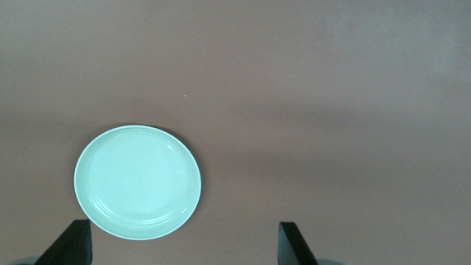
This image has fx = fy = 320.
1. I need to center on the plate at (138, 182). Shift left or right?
Left.
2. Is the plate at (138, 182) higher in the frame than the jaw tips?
Yes.
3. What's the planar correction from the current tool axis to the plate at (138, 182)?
Left 10.2 cm, down 9.5 cm.
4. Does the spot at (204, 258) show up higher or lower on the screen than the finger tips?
Lower.
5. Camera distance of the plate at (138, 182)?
52.3 cm.
